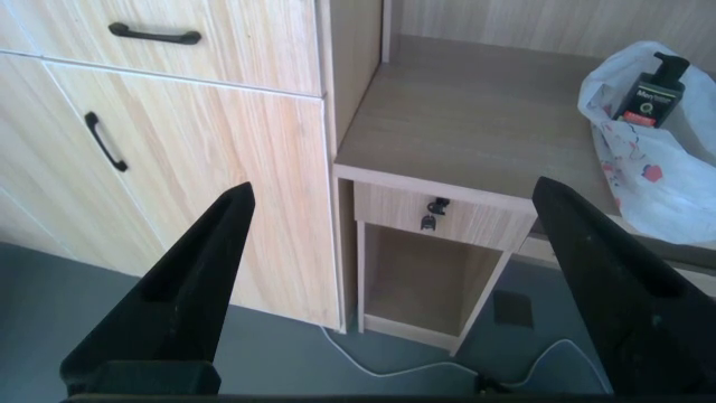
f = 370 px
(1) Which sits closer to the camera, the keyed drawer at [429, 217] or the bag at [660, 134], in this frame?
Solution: The bag
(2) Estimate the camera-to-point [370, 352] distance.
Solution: 1098 millimetres
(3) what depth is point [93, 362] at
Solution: 68 millimetres
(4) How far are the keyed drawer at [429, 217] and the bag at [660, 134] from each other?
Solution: 310 millimetres
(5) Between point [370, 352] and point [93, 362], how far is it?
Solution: 1111 millimetres
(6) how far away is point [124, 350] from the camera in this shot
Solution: 70 millimetres
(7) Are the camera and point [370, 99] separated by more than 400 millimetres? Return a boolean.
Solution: True
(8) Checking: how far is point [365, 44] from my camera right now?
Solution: 587 millimetres
